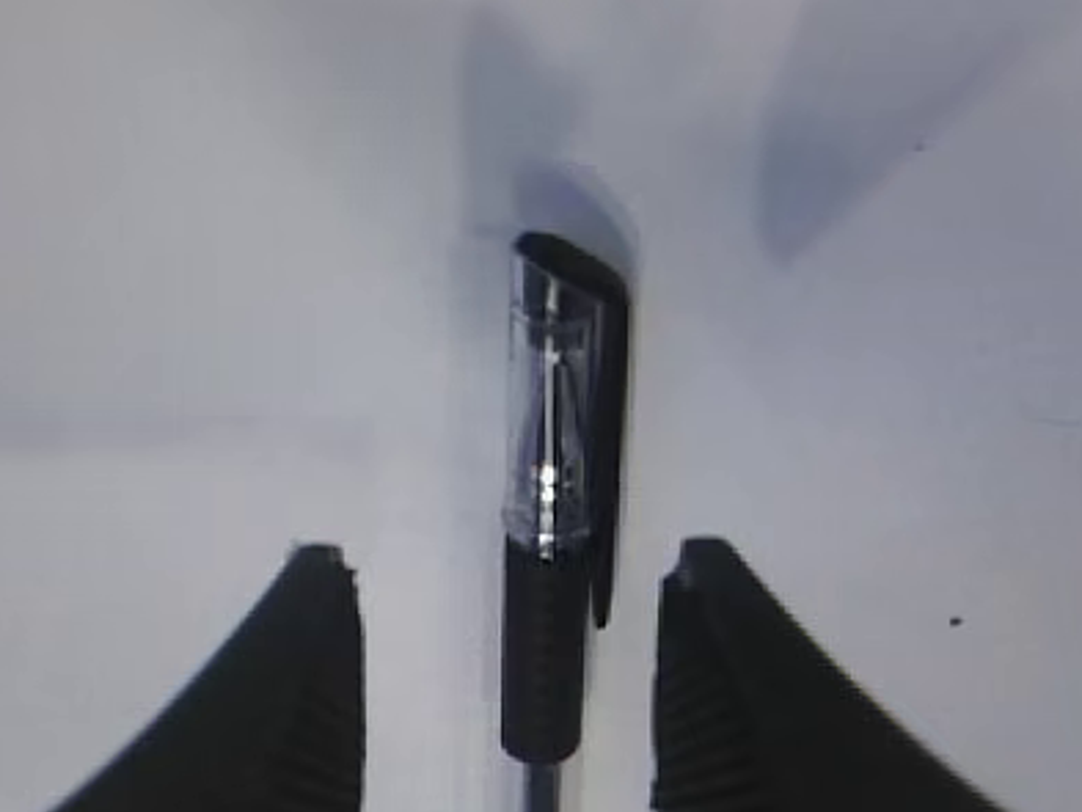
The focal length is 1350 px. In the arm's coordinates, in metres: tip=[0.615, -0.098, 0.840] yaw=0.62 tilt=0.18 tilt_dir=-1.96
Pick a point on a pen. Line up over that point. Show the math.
Pen: pixel (557, 488)
Spot straight below the gripper: (540, 384)
Gap right in the picture ≈ 0.002 m
Gap up in the picture ≈ -0.013 m
Picture right, in the arm's axes = (cos(yaw), sin(yaw)) = (cos(0.62), sin(0.62)) = (0.814, 0.581)
Picture up, in the arm's axes = (-sin(yaw), cos(yaw)) = (-0.581, 0.814)
Move = gap right × picture right + gap up × picture up = 0.002 × (0.814, 0.581) + (-0.013) × (-0.581, 0.814) = (0.009, -0.009) m
Goal = tip + move = (0.615, -0.098) + (0.009, -0.009) = (0.624, -0.107) m
Distance to move = √(0.009² + (-0.009)²) = 0.013 m
Lined up to begin with (within 0.02 m)? 0.013 < 0.02, so yes
